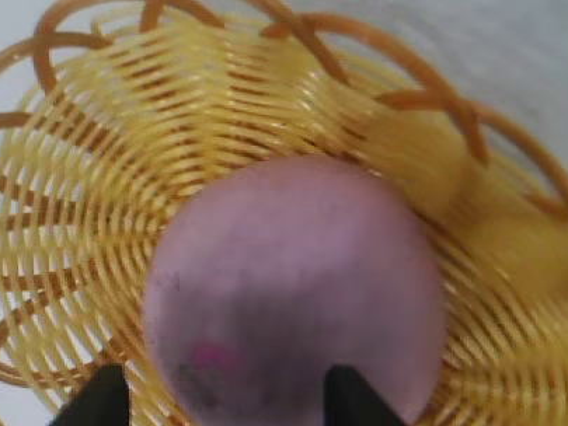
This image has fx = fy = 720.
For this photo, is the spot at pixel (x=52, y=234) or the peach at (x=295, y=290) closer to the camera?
The peach at (x=295, y=290), it seems.

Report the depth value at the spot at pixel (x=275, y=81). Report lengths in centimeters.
Around 14.4 cm.

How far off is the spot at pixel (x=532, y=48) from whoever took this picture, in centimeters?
It's 15.5 cm away.

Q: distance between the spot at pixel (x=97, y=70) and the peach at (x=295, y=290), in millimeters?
Looks like 64 mm.

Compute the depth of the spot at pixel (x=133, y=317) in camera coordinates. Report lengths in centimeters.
17.3 cm from the camera.

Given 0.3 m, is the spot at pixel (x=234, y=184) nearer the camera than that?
Yes

